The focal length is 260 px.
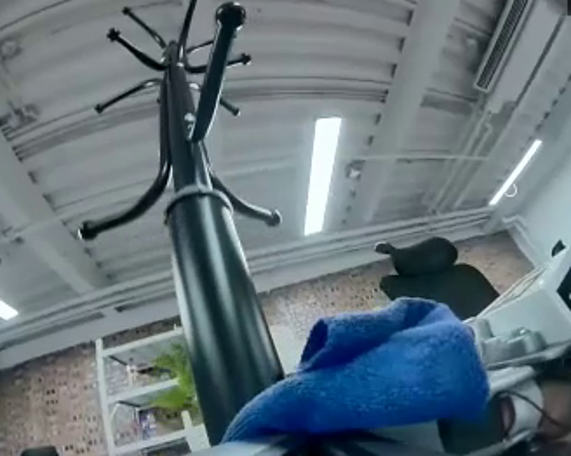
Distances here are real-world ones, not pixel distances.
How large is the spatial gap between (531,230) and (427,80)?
12.286 ft

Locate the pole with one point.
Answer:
[223,305]

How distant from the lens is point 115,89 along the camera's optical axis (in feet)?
5.566

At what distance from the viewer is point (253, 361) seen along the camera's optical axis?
0.391 feet

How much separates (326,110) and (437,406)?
8.541 feet

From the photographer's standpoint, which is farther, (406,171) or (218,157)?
(406,171)

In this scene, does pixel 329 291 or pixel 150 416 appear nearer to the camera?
pixel 150 416

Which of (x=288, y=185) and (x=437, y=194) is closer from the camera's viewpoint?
(x=288, y=185)

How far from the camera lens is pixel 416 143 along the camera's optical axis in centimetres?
293.2

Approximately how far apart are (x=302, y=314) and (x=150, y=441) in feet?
6.566

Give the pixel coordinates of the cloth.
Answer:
(375, 376)

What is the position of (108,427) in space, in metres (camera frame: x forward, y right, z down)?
(1.489, -1.470, 1.468)

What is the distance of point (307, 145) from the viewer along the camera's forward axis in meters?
2.591

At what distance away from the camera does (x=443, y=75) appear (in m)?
2.347

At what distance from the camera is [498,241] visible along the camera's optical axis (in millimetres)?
4026

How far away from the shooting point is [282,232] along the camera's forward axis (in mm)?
3356

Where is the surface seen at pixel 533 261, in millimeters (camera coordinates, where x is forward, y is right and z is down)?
(3660, 4520, 340)

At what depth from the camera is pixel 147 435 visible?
1.560m

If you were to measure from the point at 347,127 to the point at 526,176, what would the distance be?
324.0 cm
